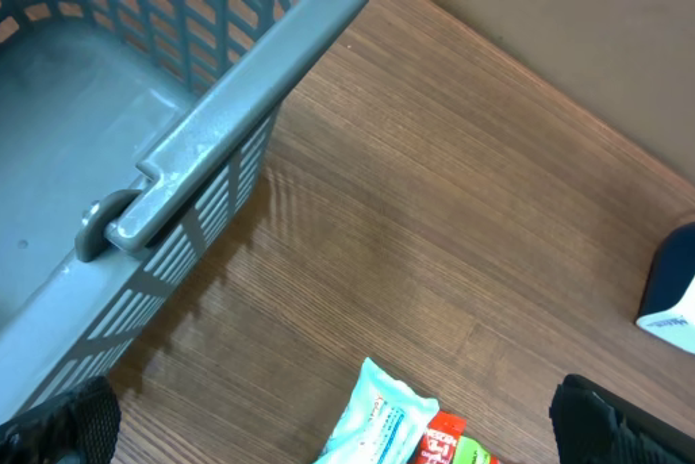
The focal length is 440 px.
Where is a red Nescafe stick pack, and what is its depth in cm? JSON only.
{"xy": [437, 447], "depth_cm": 37.6}
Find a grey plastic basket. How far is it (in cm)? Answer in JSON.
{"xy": [85, 100], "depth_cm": 37.3}
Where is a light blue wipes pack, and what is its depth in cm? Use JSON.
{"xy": [386, 417], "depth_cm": 36.4}
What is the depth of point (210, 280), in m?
0.384
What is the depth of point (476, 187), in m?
0.447
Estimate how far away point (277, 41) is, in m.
0.147
